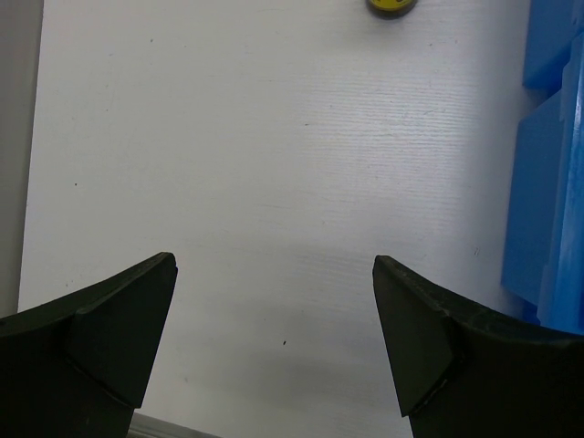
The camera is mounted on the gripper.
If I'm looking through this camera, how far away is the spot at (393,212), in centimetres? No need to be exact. 29 centimetres or so.
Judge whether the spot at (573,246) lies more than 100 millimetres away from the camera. Yes.
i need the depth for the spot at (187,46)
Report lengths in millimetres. Looks like 340 millimetres.
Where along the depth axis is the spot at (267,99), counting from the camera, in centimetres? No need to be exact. 32 centimetres from the camera.
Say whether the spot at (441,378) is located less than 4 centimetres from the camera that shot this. No.
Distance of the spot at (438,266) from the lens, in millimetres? Looks like 284 millimetres.
